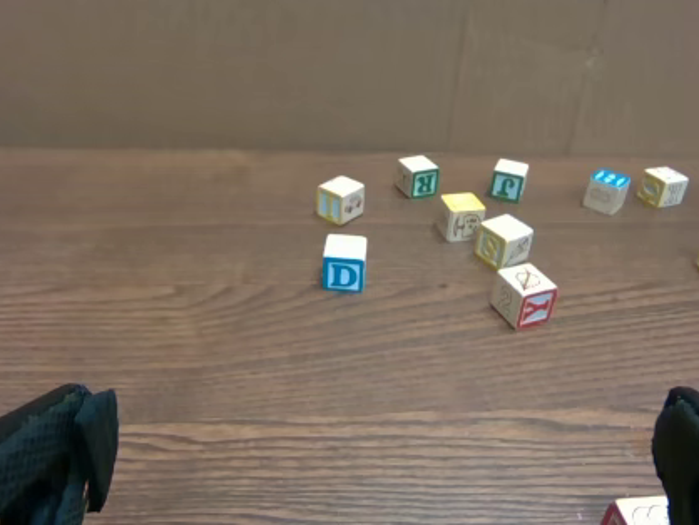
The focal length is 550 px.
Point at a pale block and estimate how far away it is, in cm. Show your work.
Pixel: (524, 290)
Endpoints: (499, 271), (548, 319)
Span in pixels = √((548 - 499)² + (319 - 271)²) = 69 px
True span ≈ 4.7 cm
Depth = focal length · true span / span in pixels = 550 · 4.7 / 69 = 37.5 cm
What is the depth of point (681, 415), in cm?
8.1
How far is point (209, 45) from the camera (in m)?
0.557
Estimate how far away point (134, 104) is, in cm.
58.3
